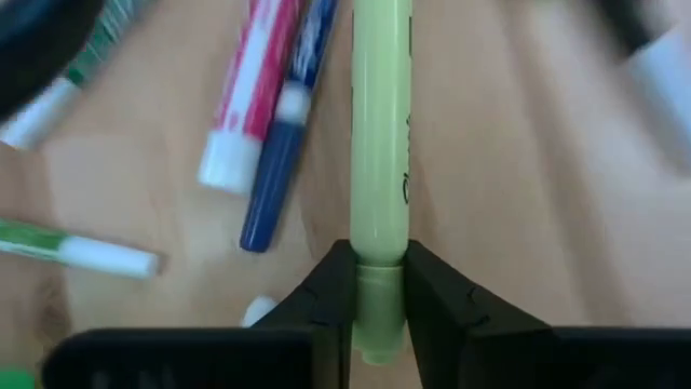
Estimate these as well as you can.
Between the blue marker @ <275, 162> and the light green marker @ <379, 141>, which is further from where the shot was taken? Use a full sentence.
Of the light green marker @ <379, 141> and the blue marker @ <275, 162>, the one farther from the camera is the blue marker.

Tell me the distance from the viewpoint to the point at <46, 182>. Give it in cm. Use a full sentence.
The point at <46, 182> is at a depth of 12.9 centimetres.

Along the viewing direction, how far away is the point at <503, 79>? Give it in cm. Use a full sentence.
Seen from the camera, the point at <503, 79> lies at a depth of 13.6 centimetres.

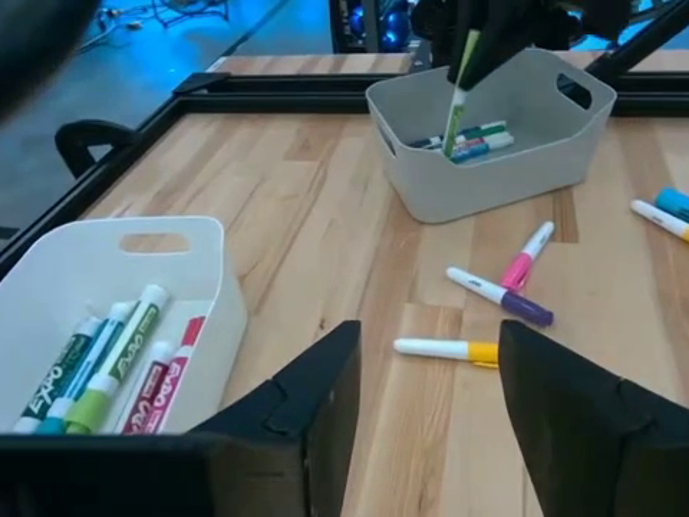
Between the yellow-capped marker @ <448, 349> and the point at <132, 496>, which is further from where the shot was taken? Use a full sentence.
Of the point at <132, 496> and the yellow-capped marker @ <448, 349>, the one farther from the camera is the yellow-capped marker @ <448, 349>.

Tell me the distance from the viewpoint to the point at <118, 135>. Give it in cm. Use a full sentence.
The point at <118, 135> is at a depth of 57.7 centimetres.

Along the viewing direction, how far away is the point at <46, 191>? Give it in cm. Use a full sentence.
Seen from the camera, the point at <46, 191> lies at a depth of 236.9 centimetres.

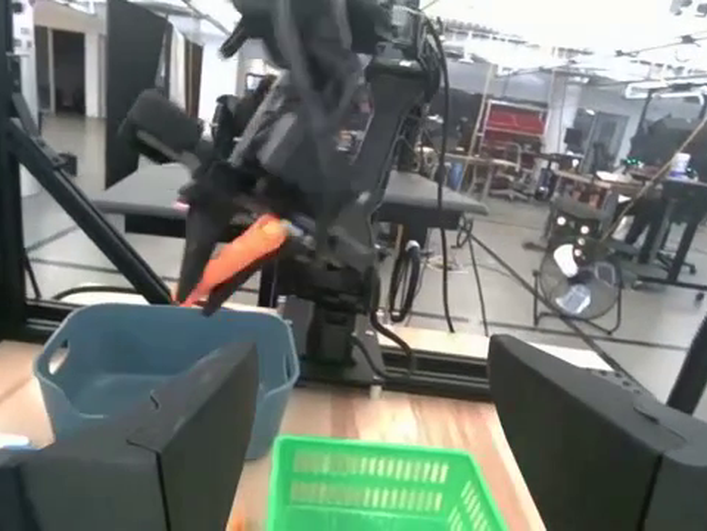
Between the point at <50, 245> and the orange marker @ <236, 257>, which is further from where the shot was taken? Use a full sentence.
Of the orange marker @ <236, 257> and the point at <50, 245>, the one farther from the camera is the point at <50, 245>.

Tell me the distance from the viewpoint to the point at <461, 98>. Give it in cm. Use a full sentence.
The point at <461, 98> is at a depth of 433.5 centimetres.

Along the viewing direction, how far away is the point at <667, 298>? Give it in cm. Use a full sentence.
Seen from the camera, the point at <667, 298> lies at a depth of 399.4 centimetres.

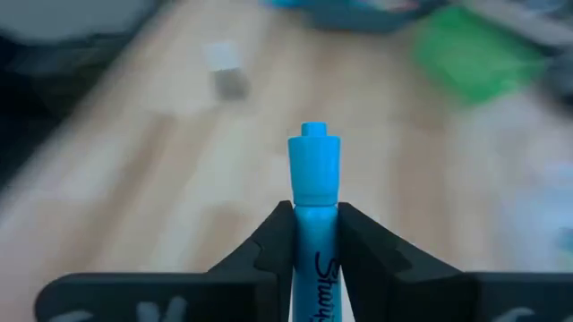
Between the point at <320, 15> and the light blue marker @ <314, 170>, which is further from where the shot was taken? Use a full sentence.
Of the light blue marker @ <314, 170> and the point at <320, 15>, the one farther from the camera is the point at <320, 15>.

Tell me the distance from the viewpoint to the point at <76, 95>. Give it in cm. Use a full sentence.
The point at <76, 95> is at a depth of 26.9 centimetres.

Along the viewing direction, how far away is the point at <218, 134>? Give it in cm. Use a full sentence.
Seen from the camera, the point at <218, 134> lies at a depth of 29.0 centimetres.

